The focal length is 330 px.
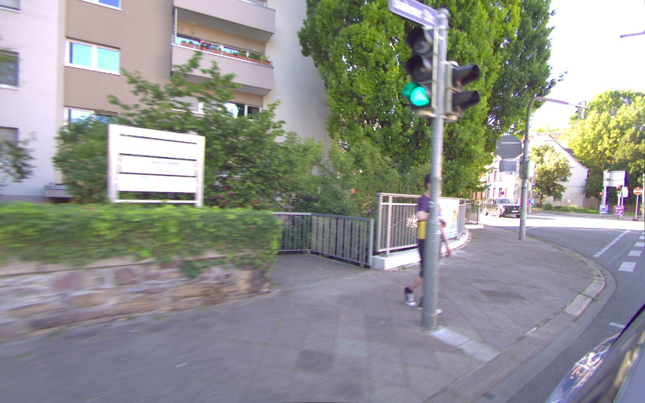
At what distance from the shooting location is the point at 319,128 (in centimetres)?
1959

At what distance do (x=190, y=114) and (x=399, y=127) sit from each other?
7.39m

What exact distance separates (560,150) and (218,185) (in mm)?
55072

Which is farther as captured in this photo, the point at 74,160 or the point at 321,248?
the point at 321,248

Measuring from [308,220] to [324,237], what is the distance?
554 mm

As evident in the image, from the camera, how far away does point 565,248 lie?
10.3 m

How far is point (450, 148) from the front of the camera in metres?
11.9

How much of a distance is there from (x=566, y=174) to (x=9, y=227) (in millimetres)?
56524

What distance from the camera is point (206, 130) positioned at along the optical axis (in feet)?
20.9

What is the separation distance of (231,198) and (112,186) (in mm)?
2860

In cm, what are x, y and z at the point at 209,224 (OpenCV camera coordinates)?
(-123, 30, 379)

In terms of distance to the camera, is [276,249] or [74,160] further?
[276,249]

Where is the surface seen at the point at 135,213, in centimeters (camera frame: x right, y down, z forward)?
(-181, 15, 331)

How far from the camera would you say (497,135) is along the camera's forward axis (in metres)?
15.0

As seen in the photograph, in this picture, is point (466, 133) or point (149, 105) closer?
point (149, 105)

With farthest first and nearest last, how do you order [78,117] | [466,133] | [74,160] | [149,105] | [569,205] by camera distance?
[569,205] > [466,133] > [78,117] > [149,105] > [74,160]

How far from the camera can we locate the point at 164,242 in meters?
3.51

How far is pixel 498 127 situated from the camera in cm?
1479

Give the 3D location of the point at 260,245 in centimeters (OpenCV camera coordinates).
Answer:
(-135, 108, 774)

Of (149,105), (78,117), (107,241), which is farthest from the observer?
(78,117)

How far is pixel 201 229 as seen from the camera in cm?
374

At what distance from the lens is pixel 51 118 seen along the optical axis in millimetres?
12901

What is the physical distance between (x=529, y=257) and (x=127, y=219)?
825 cm
